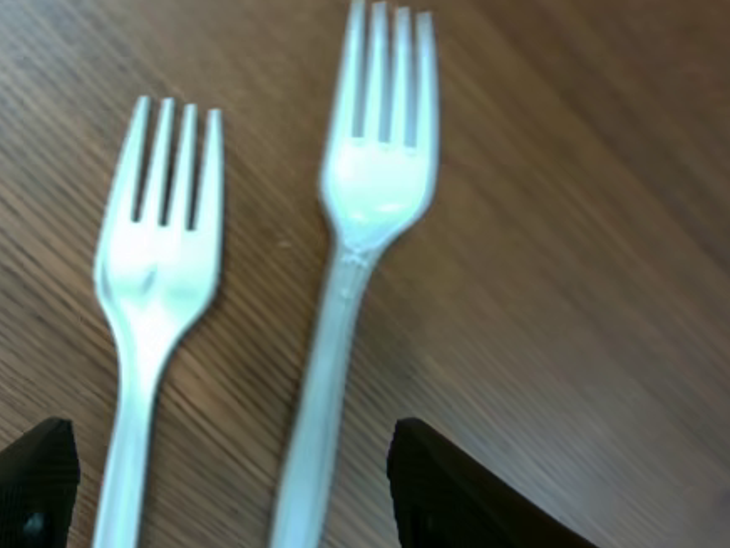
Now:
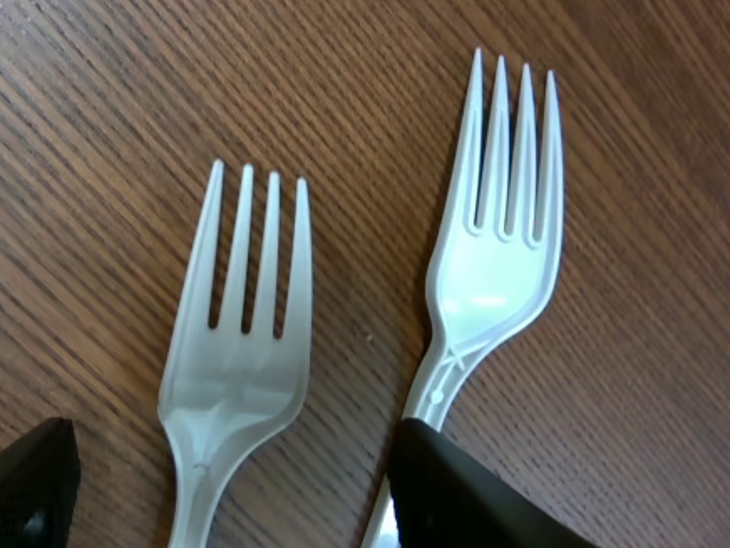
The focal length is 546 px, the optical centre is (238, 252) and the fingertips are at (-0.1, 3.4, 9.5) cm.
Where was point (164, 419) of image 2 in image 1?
[105, 306]
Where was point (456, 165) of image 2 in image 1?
[338, 87]
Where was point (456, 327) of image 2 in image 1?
[352, 228]
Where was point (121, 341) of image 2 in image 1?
[72, 247]
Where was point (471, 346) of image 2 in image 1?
[368, 244]
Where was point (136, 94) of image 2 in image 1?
[75, 45]
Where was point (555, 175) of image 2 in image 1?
[429, 92]
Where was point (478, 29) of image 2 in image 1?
out of view
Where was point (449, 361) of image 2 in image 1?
[352, 259]
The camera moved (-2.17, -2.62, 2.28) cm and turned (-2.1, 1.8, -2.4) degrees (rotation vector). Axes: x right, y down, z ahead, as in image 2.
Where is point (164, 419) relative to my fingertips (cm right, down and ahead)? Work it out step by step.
Same point in image 1: (105, 306)
Lens distortion: small
With the camera's turn undone = (105, 306) rotated by (2.1, -1.8, 2.4) degrees = (85, 280)
Parallax in y = 280 - 419 = -139 px
Pixels from centre = 280 - 252 = 28 px
Depth = (focal length · move down - pixels from centre · move ahead) / parallax = (546 · (-2.62) - 28 · 2.28) / (-139) = (-1430.52 - 63.84) / (-139) = -1494.36 / (-139) = 10.8 cm
Right of the camera = (x - centre x) · depth / focal length = (164 - 238) · 10.8 / 546 = -1.5 cm
Down from the camera = (y - centre y) · depth / focal length = (419 - 252) · 10.8 / 546 = 3.3 cm
From the fingertips = (right, down, depth) - fingertips = (-1.5, 3.3, 10.8) - (-0.1, 3.4, 9.5) = (-1.4, -0.1, 1.3) cm
Between the fingers? maybe
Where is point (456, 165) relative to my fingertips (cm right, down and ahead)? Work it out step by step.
Same point in image 1: (338, 87)
Lens distortion: small
With the camera's turn undone = (338, 87) rotated by (2.1, -1.8, 2.4) degrees = (329, 70)
Parallax in x = 329 - 456 = -127 px
Pixels from centre = 329 - 238 = 91 px
Depth = (focal length · move right - pixels from centre · move ahead) / parallax = (546 · (-2.17) - 91 · 2.28) / (-127) = (-1184.82 - 207.48) / (-127) = -1392.3 / (-127) = 11.0 cm
Right of the camera = (x - centre x) · depth / focal length = (456 - 238) · 11.0 / 546 = 4.4 cm
Down from the camera = (y - centre y) · depth / focal length = (165 - 252) · 11.0 / 546 = -1.8 cm
From the fingertips = (right, down, depth) - fingertips = (4.4, -1.8, 11.0) - (-0.1, 3.4, 9.5) = (4.5, -5.2, 1.5) cm
Between the fingers? no
